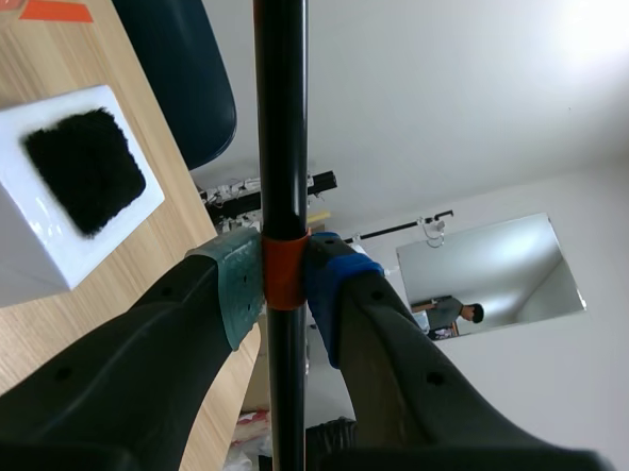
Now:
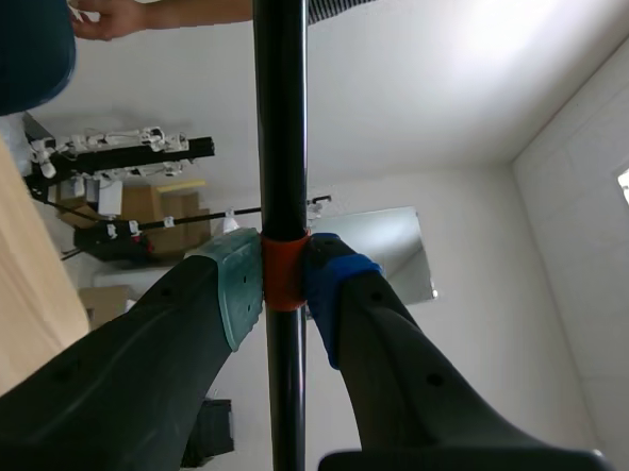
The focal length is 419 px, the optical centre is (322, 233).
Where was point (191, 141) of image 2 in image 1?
[315, 177]
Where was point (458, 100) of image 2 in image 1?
[580, 94]
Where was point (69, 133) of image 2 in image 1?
[216, 185]
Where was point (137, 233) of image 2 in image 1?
hidden
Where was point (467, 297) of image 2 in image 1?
[625, 306]
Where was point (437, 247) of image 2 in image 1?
[579, 254]
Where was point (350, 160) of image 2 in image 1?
[469, 174]
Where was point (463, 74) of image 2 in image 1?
[582, 66]
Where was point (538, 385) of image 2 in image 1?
out of view
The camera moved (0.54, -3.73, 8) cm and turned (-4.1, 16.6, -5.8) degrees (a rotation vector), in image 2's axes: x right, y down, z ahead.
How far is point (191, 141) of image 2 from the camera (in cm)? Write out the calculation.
In image 1: (315, 177)
Lens distortion: small
With the camera's turn undone = (315, 177) rotated by (4.1, -16.6, 5.8) degrees = (197, 136)
Disparity in x = 197 - 191 = 6 px, too small to triangulate
Depth ≈ 172.9 cm
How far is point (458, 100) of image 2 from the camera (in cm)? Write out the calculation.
In image 1: (580, 94)
Lens distortion: small
With the camera's turn undone = (580, 94) rotated by (4.1, -16.6, 5.8) degrees = (451, 98)
Disparity in x = 451 - 458 = -7 px, too small to triangulate
Depth ≈ 199.4 cm
